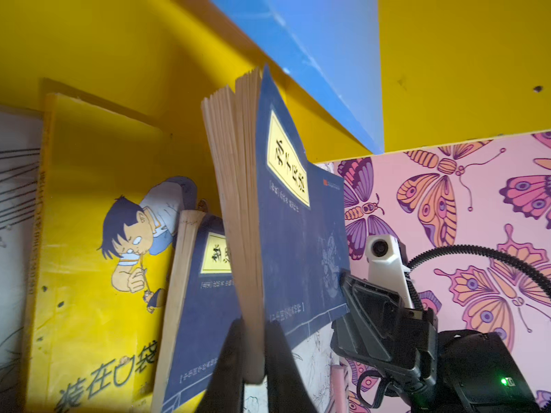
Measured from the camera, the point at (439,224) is 55.8 cm away.
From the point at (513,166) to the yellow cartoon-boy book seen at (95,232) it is 69.3 cm.
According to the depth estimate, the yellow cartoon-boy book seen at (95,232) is 12.7 cm from the camera.
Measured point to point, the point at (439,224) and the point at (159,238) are 59.9 cm apart.
